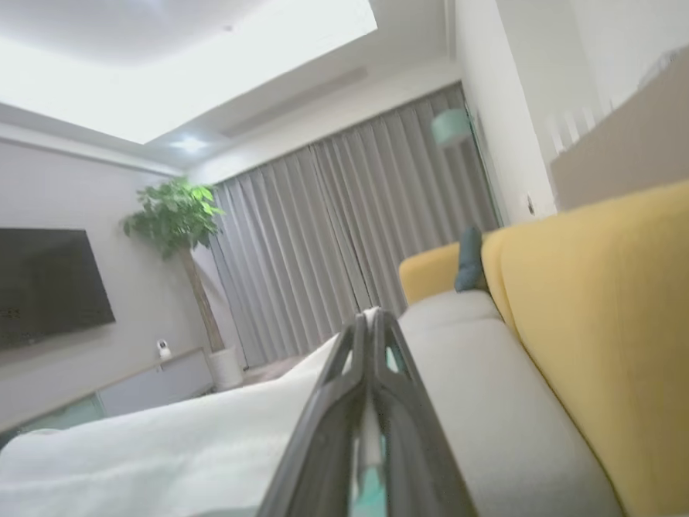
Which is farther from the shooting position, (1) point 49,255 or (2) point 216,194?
(2) point 216,194

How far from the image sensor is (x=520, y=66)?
166.3cm

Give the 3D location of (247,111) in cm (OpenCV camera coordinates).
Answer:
(-90.1, -136.7, 377.2)

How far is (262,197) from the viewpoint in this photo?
13.649ft

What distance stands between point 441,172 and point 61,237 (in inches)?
122.36

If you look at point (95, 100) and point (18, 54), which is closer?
point (18, 54)

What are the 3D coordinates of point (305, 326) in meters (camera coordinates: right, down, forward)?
(-0.412, 0.726, 4.055)

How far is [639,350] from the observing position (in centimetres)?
40.5

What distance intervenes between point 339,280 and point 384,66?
2.034 metres

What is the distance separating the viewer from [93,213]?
3.129m

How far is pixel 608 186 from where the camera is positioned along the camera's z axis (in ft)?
3.526

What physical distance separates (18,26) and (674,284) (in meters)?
3.061

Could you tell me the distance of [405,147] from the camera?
12.332 feet

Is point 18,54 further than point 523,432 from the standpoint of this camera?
Yes

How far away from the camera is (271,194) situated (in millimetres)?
4134

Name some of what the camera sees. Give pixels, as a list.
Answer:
- garment (181,457)

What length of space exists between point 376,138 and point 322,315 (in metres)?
1.860

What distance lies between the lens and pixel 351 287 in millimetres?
3917
